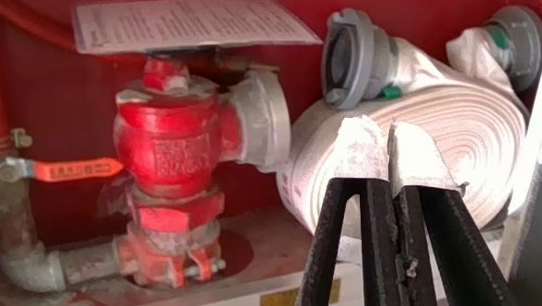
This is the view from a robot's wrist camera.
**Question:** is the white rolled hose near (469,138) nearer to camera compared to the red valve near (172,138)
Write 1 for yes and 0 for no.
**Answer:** 0

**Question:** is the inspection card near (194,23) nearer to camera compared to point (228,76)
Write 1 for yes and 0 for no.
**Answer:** 1

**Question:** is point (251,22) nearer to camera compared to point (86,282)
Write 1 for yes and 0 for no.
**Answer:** 1

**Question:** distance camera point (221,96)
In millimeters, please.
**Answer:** 616 millimeters.

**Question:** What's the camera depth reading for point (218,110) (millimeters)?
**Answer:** 594 millimeters.

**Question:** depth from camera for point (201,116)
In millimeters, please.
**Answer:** 575 millimeters.

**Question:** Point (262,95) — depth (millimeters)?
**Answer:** 606 millimeters.

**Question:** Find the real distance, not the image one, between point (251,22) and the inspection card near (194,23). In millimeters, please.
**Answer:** 52 millimeters.

